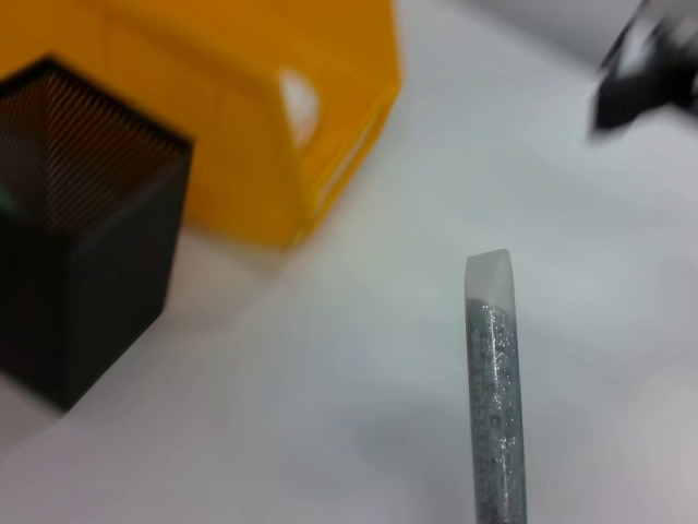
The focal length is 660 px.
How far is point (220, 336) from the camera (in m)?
0.339
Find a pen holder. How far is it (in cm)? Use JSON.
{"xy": [76, 272], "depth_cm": 22.7}
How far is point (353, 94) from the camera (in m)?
0.419
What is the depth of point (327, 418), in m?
0.325
